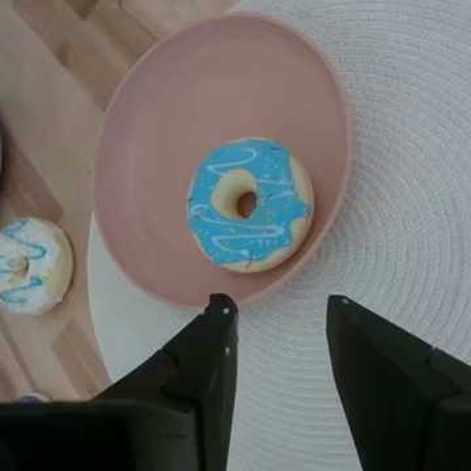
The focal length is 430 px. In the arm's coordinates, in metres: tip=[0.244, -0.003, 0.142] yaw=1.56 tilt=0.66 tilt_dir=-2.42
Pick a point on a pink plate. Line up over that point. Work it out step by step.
Pink plate: pixel (233, 80)
Spot straight below the gripper: (383, 299)
Gap right in the image ≈ -0.095 m
Gap up in the image ≈ 0.150 m
Image right, in the arm's axes = (cos(yaw), sin(yaw)) = (cos(1.56), sin(1.56)) = (0.011, 1.000)
Image up, in the arm's axes = (-sin(yaw), cos(yaw)) = (-1.000, 0.011)
Move = gap right · image right + gap up · image up = -0.095 · (0.011, 1.000) + 0.150 · (-1.000, 0.011) = (-0.151, -0.093) m
Target = tip + move = (0.244, -0.003) + (-0.151, -0.093) = (0.093, -0.096) m
Length of the move = √((-0.151)² + (-0.093)²) = 0.177 m
Lined up already (within 0.02 m)? 0.177 ≥ 0.02, so no
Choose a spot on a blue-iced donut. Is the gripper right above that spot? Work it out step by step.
Blue-iced donut: pixel (250, 165)
Spot straight below the gripper: (383, 299)
Gap right in the image ≈ -0.068 m
Gap up in the image ≈ 0.078 m
Image right, in the arm's axes = (cos(yaw), sin(yaw)) = (cos(1.56), sin(1.56)) = (0.011, 1.000)
Image up, in the arm's axes = (-sin(yaw), cos(yaw)) = (-1.000, 0.011)
Move = gap right · image right + gap up · image up = -0.068 · (0.011, 1.000) + 0.078 · (-1.000, 0.011) = (-0.079, -0.067) m
Target = tip + move = (0.244, -0.003) + (-0.079, -0.067) = (0.165, -0.070) m
Length of the move = √((-0.079)² + (-0.067)²) = 0.104 m
Lined up (within 0.02 m)? 0.104 ≥ 0.02, so no
